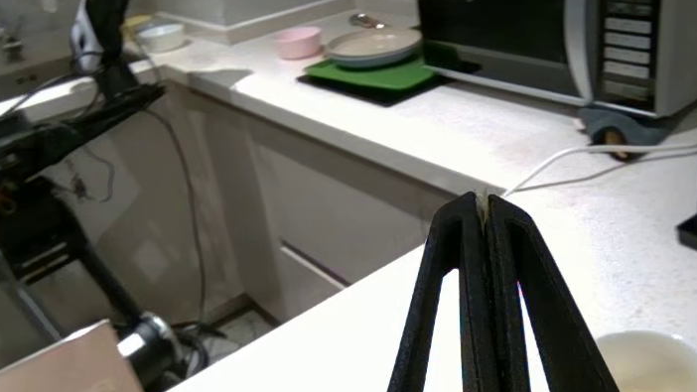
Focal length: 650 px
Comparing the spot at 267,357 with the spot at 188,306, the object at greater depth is the spot at 188,306.
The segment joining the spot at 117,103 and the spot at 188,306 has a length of 2.2 ft.
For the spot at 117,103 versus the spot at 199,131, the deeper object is the spot at 199,131.
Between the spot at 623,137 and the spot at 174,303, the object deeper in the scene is the spot at 174,303.
